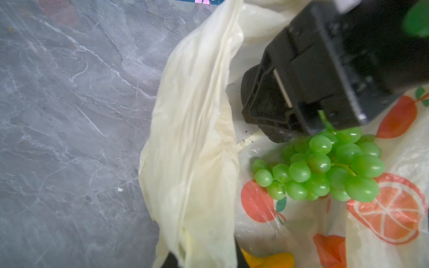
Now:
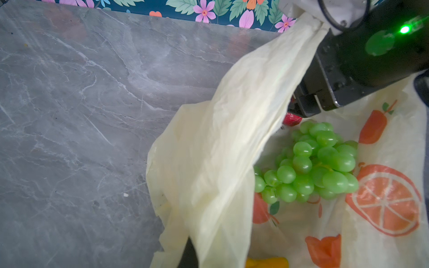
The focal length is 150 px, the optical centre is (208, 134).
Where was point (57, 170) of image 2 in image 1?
[45, 163]
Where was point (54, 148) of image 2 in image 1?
[42, 140]
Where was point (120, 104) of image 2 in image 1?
[113, 92]
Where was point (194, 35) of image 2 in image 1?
[194, 17]
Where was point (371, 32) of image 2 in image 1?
moved
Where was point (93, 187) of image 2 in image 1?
[85, 181]
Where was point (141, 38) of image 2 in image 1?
[136, 20]
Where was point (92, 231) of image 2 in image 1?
[84, 228]
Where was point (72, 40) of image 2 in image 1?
[61, 24]
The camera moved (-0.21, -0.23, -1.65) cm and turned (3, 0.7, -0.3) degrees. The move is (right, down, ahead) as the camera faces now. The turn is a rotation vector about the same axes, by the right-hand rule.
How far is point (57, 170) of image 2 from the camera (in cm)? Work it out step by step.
Match in image 1: (45, 163)
Lens distortion: small
Corrected for the turn = (45, 163) rotated by (-3, -0.7, 0.3) degrees = (39, 171)
Shift in x = 39 − 57 = -18 px
Pixels from centre = 39 − 208 = -169 px
Depth = (focal length × move right − pixels from centre × move ahead) ÷ shift = (150 × (-0.21) − (-169) × (-1.65)) ÷ (-18) = (-31.5 − 278.85) ÷ (-18) = -310.35 ÷ (-18) = 17.2 cm
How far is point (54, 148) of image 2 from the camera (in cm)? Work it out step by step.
Match in image 1: (42, 140)
Lens distortion: small
Corrected for the turn = (42, 140) rotated by (-3, -0.7, 0.3) degrees = (37, 147)
Shift in x = 37 − 54 = -17 px
Pixels from centre = 37 − 208 = -171 px
Depth = (focal length × move right − pixels from centre × move ahead) ÷ shift = (150 × (-0.21) − (-171) × (-1.65)) ÷ (-17) = (-31.5 − 282.15) ÷ (-17) = -313.65 ÷ (-17) = 18.4 cm
